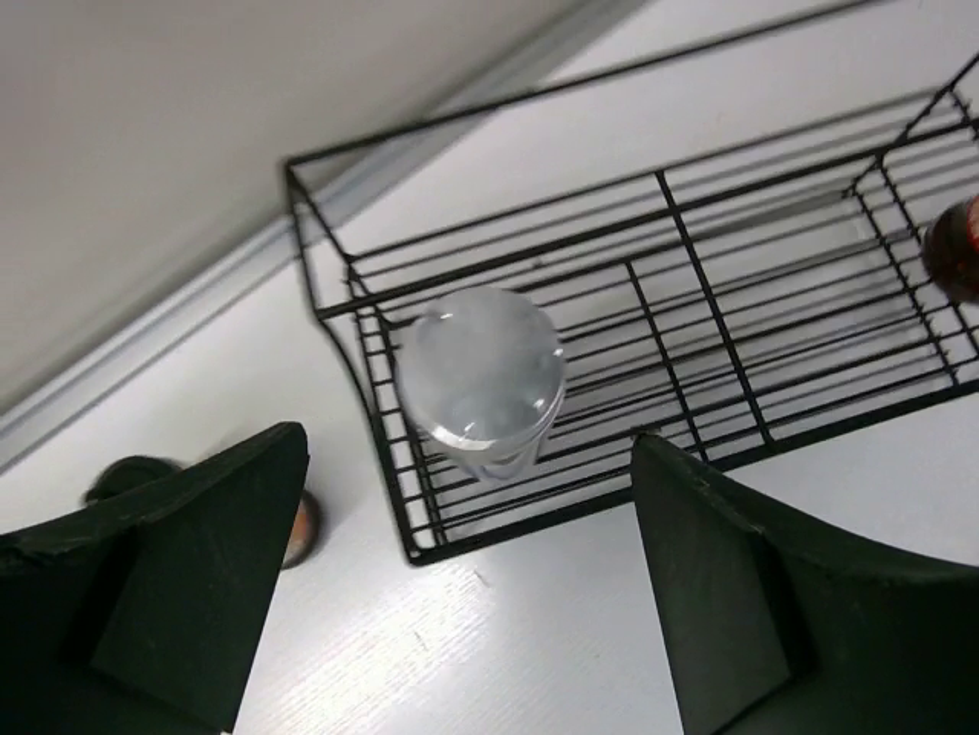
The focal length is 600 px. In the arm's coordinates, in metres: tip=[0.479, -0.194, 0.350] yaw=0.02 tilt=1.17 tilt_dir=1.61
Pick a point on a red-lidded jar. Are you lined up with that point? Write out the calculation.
Red-lidded jar: at (950, 256)
Spot straight below the gripper: (504, 517)
Error right in the image ≈ 0.257 m
Error up in the image ≈ 0.133 m
Image right, in the arm's axes = (cos(yaw), sin(yaw)) = (cos(0.02), sin(0.02)) = (1.000, 0.020)
Image up, in the arm's axes = (-sin(yaw), cos(yaw)) = (-0.020, 1.000)
Move = error right * image right + error up * image up = 0.257 * (1.000, 0.020) + 0.133 * (-0.020, 1.000) = (0.254, 0.138) m
Target = tip + move = (0.479, -0.194) + (0.254, 0.138) = (0.733, -0.056) m
Length of the move = sqrt(0.254^2 + 0.138^2) = 0.289 m
Lined up (within 0.02 m)? 0.289 >= 0.02, so no
